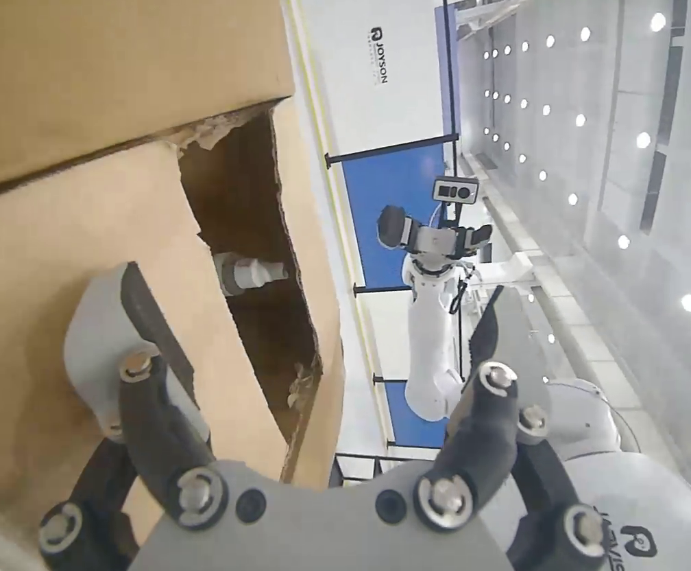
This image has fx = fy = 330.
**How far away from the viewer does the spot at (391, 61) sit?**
245 cm

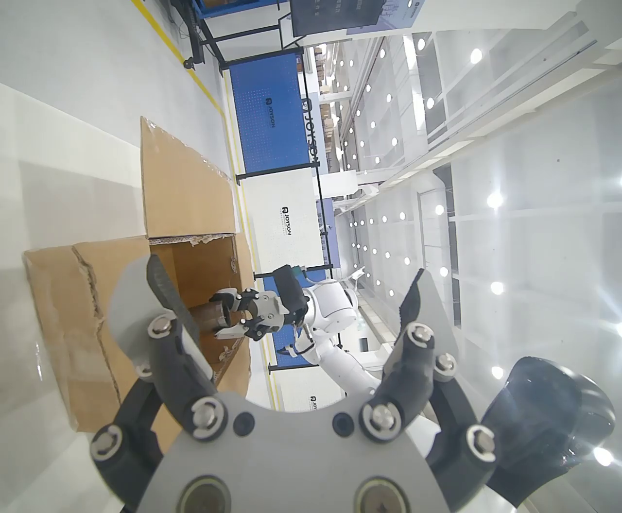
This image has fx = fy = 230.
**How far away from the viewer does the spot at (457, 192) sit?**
428 cm

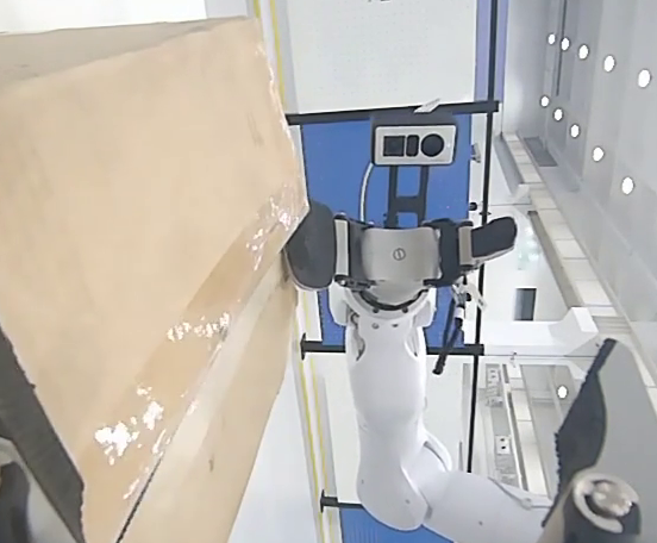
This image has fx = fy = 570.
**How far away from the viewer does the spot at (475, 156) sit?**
306 cm

